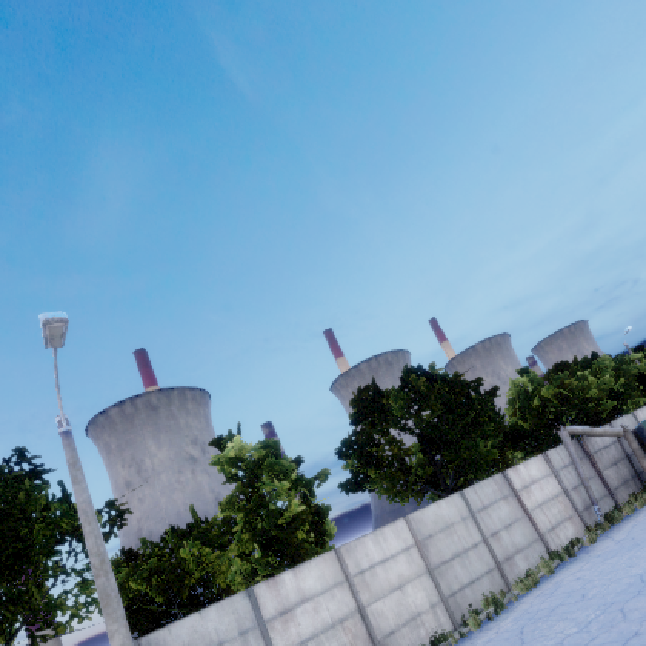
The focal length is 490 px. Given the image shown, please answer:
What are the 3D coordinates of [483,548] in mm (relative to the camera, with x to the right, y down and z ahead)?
(5723, 8104, 16307)

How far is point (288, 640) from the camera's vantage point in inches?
469

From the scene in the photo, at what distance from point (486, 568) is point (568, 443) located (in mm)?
8400

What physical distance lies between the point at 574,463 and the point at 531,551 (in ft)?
18.2

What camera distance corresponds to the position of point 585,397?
27738 millimetres

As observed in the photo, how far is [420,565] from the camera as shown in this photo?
14843mm

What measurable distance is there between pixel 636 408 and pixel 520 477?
14880 mm

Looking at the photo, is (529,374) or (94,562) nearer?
(94,562)

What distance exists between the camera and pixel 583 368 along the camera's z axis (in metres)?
31.6

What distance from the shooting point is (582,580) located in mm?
13202

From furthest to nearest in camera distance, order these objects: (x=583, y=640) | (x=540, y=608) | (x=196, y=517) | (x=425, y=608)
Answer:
(x=196, y=517) > (x=425, y=608) > (x=540, y=608) > (x=583, y=640)

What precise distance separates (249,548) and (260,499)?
1711mm

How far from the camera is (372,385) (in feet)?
74.1

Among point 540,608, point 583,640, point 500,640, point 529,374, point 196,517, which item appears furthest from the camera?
point 529,374

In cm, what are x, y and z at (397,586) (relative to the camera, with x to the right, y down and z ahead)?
(230, 818, 1407)

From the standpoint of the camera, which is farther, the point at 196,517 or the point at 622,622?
the point at 196,517

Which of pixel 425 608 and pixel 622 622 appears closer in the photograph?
pixel 622 622

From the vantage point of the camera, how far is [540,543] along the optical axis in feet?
57.9

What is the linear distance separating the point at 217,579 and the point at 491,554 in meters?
9.44

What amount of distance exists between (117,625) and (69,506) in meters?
5.34

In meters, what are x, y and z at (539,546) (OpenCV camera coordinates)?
(8.31, 8.69, 17.51)

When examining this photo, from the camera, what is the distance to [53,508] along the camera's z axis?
15.7m

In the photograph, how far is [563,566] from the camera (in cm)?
1574
